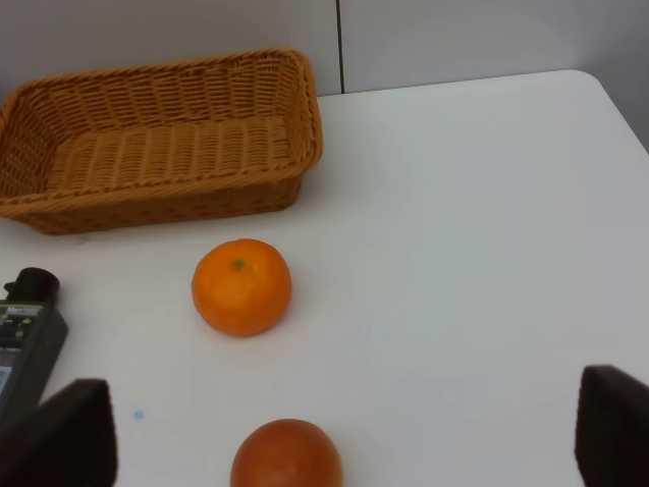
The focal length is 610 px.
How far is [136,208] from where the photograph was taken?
50.5 centimetres

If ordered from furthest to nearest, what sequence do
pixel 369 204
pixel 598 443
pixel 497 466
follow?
pixel 369 204 → pixel 497 466 → pixel 598 443

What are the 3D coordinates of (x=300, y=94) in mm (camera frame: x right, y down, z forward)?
(-22, -135, 556)

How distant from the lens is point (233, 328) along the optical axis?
433 millimetres

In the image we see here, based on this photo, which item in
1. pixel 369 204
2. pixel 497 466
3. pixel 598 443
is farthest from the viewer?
pixel 369 204

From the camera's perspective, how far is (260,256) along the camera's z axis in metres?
0.439

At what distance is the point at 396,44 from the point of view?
60.8 centimetres

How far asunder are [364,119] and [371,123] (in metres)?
0.010

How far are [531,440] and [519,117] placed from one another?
0.330 meters

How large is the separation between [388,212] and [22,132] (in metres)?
0.340

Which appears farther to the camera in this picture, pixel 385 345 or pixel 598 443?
pixel 385 345

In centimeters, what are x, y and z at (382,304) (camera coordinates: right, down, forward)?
(4.4, 4.6, 46.5)

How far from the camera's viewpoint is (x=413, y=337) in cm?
44.3

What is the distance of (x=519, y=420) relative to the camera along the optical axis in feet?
1.299

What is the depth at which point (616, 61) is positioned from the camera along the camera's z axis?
64.2cm

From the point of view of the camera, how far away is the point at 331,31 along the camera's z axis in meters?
0.592

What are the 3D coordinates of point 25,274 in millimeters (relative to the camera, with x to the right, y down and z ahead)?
(-221, 23, 459)

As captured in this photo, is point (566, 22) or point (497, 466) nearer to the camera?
point (497, 466)

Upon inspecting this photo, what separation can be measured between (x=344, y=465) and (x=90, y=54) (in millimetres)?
449

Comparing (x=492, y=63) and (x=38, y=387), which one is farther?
(x=492, y=63)

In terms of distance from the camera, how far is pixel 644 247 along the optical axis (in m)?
0.482

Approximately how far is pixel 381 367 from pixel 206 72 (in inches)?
13.07

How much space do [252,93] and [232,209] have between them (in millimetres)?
146
